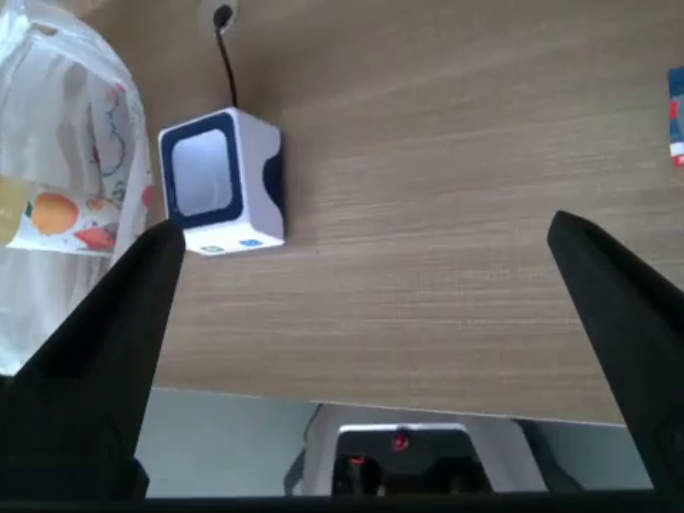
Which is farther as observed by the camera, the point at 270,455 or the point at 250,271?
the point at 270,455

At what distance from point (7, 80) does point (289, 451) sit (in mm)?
1058

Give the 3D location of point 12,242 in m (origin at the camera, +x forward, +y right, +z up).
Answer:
(0.419, -0.305, 0.013)

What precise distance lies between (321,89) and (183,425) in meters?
1.276

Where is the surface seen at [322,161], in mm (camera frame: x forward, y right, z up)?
(422, -17, 86)

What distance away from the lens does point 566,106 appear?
335 millimetres

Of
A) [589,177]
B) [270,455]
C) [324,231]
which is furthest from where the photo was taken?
[270,455]

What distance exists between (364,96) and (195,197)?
174 millimetres

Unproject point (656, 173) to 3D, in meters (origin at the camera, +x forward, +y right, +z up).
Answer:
(0.306, 0.204, 0.054)

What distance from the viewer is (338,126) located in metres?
0.419

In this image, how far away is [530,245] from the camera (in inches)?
13.17

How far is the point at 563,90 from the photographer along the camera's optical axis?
1.106 ft

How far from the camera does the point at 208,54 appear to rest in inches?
20.05

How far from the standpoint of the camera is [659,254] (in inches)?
11.85

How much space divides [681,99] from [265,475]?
51.58 inches

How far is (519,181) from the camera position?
0.343 meters

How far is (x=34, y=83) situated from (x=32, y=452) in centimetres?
59.6

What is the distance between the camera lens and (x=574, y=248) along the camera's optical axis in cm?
10.9

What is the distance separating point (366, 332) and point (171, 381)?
22.5 cm

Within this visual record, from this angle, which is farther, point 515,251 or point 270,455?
point 270,455

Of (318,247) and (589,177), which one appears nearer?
(589,177)

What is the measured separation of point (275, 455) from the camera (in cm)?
125.1

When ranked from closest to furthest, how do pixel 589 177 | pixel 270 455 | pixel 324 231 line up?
1. pixel 589 177
2. pixel 324 231
3. pixel 270 455
